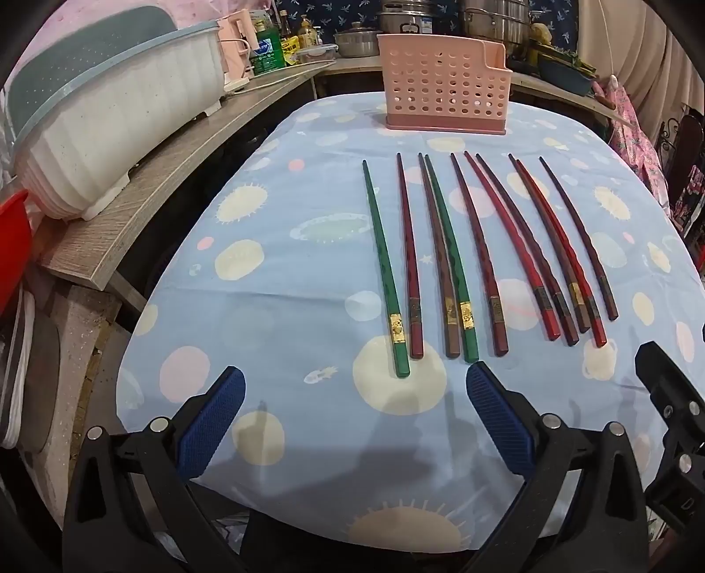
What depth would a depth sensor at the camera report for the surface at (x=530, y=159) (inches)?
about 10.5 in

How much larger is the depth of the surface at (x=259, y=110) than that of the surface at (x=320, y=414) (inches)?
about 8.6 in

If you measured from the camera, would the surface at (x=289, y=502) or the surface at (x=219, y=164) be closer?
the surface at (x=289, y=502)

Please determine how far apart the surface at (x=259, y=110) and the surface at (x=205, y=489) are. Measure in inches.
about 19.1 in

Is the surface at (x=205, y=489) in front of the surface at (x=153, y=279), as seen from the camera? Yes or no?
yes

